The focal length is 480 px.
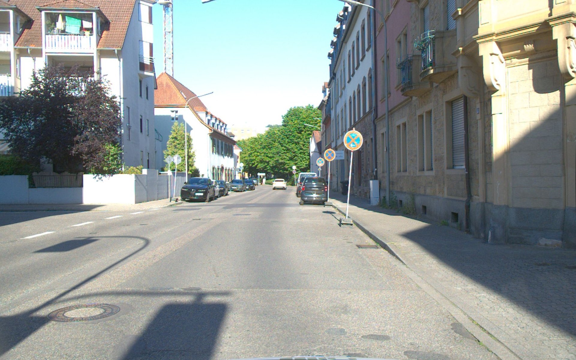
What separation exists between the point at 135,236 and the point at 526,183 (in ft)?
34.2

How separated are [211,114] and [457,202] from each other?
5516 cm

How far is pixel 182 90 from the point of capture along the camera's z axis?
60802 millimetres

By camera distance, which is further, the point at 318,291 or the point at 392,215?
the point at 392,215

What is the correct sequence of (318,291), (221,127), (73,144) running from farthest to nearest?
(221,127) > (73,144) > (318,291)

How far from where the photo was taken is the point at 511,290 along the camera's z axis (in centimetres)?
692

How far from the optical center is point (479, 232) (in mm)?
11374

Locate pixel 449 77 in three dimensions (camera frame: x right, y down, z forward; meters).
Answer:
(4.30, -2.59, 13.28)

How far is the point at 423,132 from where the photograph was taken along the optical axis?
55.1ft

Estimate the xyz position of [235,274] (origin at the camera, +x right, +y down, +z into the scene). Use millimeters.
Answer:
(-1010, 1643, 8567)

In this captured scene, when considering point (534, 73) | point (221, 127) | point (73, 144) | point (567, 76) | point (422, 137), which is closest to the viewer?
point (567, 76)

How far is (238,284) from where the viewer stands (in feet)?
25.4

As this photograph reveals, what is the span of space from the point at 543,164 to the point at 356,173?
2434 cm

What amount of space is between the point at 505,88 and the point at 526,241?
9.89ft

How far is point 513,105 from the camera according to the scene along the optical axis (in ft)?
32.7

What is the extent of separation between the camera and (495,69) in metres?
9.84

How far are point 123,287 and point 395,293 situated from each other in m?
4.22

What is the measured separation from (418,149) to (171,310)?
40.7 ft

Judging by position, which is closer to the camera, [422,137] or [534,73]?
[534,73]

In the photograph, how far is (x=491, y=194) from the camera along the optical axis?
1081 cm

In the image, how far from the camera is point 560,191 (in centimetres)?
935

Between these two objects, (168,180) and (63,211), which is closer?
(63,211)

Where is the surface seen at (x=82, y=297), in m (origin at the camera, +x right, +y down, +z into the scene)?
(-3.13, 1.71, 7.23)
